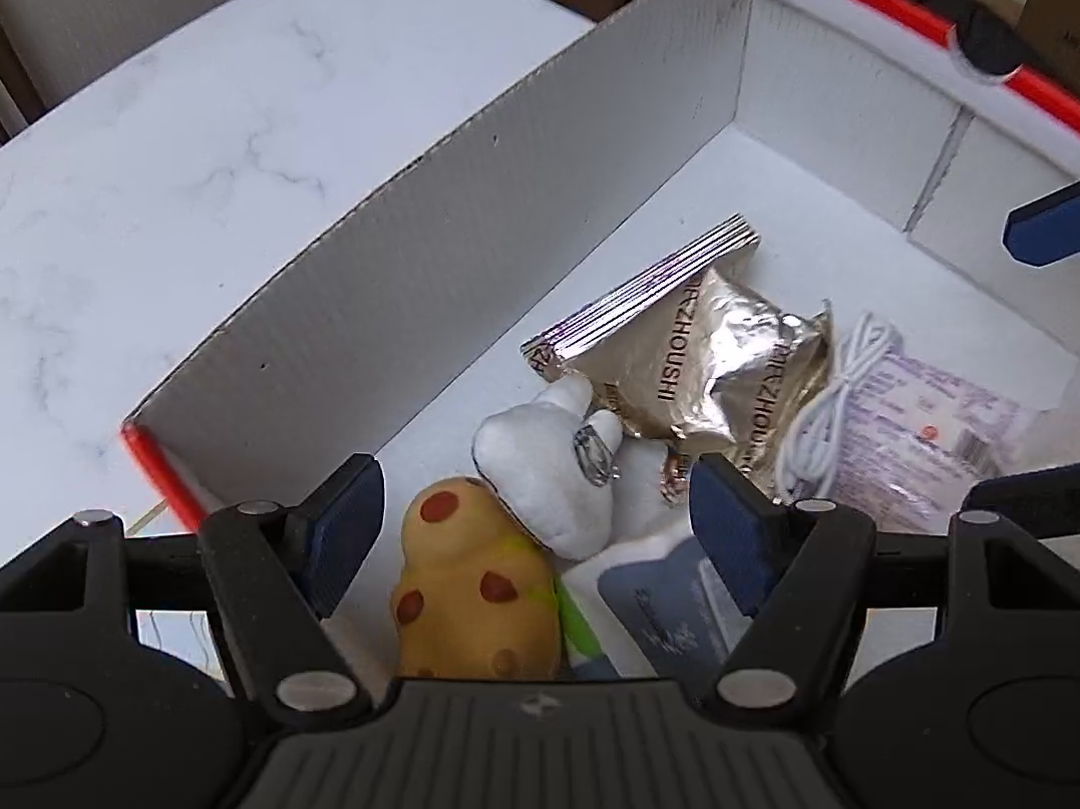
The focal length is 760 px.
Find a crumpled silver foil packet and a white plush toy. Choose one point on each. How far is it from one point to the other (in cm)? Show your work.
Crumpled silver foil packet: pixel (687, 365), depth ≈ 24.0 cm
White plush toy: pixel (547, 475), depth ≈ 20.7 cm
Difference in the image plane ≈ 5.3 cm
Depth difference = 24.0 − 20.7 = 3.3 cm
Straight-line distance = √(difference in the image plane² + depth difference²) = √(5.3² + 3.3²) = 6.2 cm
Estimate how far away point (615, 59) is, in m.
0.24
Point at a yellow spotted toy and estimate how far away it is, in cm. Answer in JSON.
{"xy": [471, 590], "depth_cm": 18.9}
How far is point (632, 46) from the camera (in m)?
0.24
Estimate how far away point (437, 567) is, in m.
0.20
